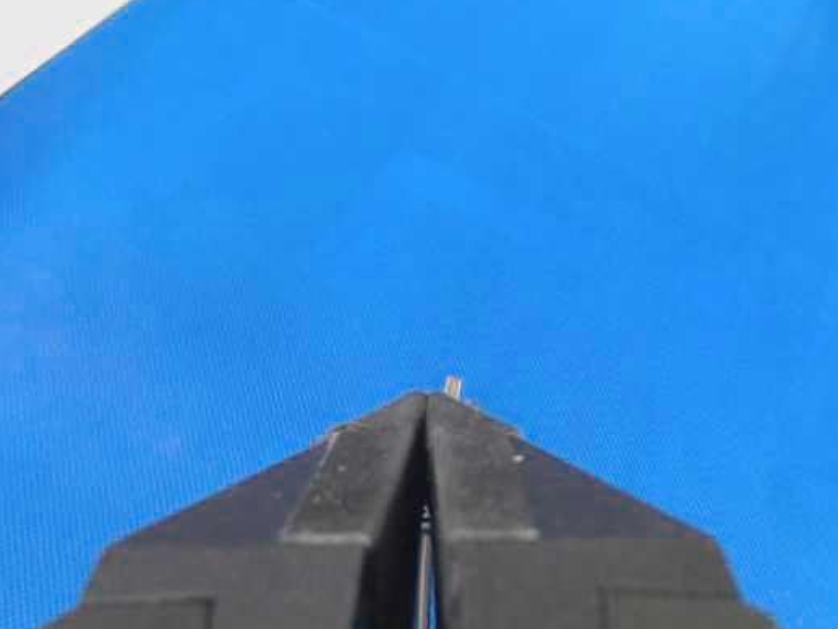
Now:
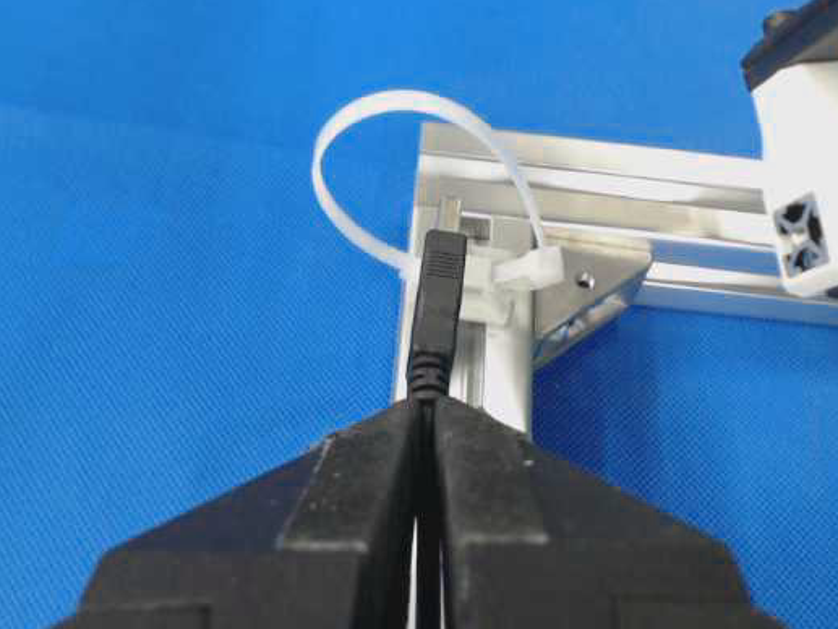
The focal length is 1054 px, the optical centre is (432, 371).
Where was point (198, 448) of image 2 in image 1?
[780, 495]
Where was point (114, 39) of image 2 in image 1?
[726, 175]
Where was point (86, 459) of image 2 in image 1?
[696, 469]
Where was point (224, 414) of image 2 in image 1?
[800, 477]
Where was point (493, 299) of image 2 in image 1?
out of view
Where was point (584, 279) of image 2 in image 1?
out of view
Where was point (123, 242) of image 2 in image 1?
[729, 323]
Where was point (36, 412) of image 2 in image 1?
[661, 421]
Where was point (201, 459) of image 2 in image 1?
[782, 504]
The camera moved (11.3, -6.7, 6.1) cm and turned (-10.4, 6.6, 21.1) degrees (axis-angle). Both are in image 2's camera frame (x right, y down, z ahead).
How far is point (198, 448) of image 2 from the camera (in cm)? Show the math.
In image 1: (780, 495)
Lens distortion: small
Without the rotation = (780, 495) rotated by (10.4, -6.6, -21.1) degrees = (640, 198)
Disparity in x = 640 - 198 = 442 px
Pixels from centre = 640 - 432 = 208 px
Depth = (focal length * move right - pixels from centre * move ahead) / disparity = (1054 * 11.3 - 208 * 6.1) / 442 = (11910.2 - 1268.8) / 442 = 10641.4 / 442 = 24.1 cm
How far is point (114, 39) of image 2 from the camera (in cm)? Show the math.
In image 1: (726, 175)
Lens distortion: small
Without the rotation = (726, 175) rotated by (10.4, -6.6, -21.1) degrees = (486, -98)
Disparity in x = 486 - 114 = 372 px
Pixels from centre = 486 - 432 = 54 px
Depth = (focal length * move right - pixels from centre * move ahead) / disparity = (1054 * 11.3 - 54 * 6.1) / 372 = (11910.2 - 329.4) / 372 = 11580.8 / 372 = 31.1 cm
